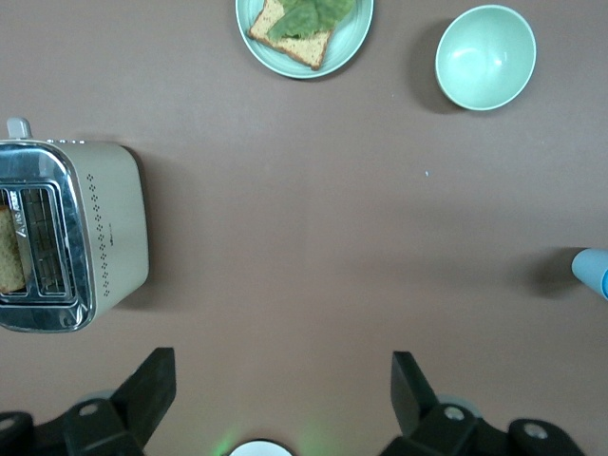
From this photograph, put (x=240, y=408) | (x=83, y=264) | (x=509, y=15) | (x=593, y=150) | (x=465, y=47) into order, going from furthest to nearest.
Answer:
1. (x=240, y=408)
2. (x=593, y=150)
3. (x=465, y=47)
4. (x=509, y=15)
5. (x=83, y=264)

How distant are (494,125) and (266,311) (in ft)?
1.584

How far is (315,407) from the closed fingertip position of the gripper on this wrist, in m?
0.592

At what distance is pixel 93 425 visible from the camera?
3.96 inches

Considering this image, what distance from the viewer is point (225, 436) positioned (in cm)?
71.5

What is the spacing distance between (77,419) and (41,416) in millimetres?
838

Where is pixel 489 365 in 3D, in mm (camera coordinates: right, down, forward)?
(328, 239, 656)

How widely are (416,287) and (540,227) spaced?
22.2 centimetres

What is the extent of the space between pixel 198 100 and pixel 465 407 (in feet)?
2.336

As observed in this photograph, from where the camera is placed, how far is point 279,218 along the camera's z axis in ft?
2.027

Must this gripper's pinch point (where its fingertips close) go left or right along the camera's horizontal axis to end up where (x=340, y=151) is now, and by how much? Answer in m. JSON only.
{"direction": "right", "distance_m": 0.064}

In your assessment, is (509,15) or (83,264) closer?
(83,264)

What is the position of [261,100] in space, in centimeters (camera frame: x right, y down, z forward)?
(-7.1, -20.7, 57.8)

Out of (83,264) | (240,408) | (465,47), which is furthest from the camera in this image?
(240,408)

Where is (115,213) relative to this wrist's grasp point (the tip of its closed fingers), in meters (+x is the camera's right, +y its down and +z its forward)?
(-0.264, -0.089, 0.360)

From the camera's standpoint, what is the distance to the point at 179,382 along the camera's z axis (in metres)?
0.695

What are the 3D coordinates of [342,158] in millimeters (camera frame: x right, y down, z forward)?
(57, -119, 591)

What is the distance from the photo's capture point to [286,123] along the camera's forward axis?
58.4 centimetres

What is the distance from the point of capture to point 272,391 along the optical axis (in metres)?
0.689

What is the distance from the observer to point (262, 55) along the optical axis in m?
0.549

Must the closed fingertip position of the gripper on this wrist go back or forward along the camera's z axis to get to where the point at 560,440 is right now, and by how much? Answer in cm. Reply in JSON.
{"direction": "back", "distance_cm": 6.9}

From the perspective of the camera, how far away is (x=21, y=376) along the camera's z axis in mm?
709

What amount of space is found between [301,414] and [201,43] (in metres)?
0.669

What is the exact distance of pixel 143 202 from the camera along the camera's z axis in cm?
61.9

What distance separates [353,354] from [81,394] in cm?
53.5

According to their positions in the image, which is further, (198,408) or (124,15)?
(198,408)

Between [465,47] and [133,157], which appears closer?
[465,47]
